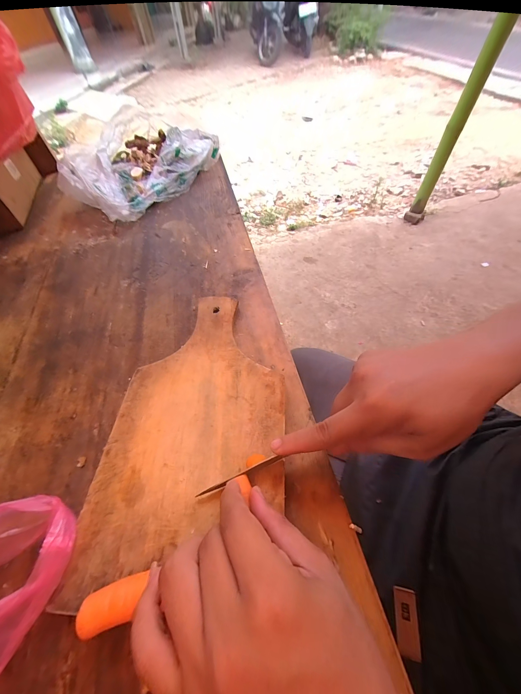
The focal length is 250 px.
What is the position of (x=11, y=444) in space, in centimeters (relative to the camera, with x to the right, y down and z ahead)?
(-25.0, 9.8, 25.2)

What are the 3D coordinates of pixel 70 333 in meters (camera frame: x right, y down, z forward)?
(-0.249, -0.017, 0.329)

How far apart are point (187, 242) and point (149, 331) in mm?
188

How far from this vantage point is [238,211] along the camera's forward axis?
46.1 centimetres

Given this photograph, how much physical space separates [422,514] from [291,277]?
1.330 m

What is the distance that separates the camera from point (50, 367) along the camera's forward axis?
0.299m

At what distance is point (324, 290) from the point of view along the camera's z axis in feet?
4.648

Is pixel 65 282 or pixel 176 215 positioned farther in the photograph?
pixel 176 215

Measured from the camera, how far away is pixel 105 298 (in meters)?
0.361

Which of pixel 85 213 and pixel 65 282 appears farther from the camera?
pixel 85 213

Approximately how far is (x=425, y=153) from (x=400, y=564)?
2.796 metres

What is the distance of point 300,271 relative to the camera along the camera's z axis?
1.513 m

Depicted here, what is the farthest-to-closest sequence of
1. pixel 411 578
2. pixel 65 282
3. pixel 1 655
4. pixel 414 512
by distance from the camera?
pixel 65 282, pixel 414 512, pixel 411 578, pixel 1 655

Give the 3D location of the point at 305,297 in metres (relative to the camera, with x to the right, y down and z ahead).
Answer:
(0.252, -0.275, 1.403)

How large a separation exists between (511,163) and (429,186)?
0.915 metres

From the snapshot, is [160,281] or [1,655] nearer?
[1,655]

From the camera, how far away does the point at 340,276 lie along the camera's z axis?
1.463 meters

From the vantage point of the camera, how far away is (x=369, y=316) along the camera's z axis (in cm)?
130.4

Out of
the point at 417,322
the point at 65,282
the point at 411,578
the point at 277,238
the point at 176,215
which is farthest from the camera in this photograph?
the point at 277,238

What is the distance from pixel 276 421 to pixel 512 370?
184 millimetres

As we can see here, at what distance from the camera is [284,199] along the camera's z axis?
2.022m

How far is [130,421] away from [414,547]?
0.359m

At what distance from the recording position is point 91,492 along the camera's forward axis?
0.210m
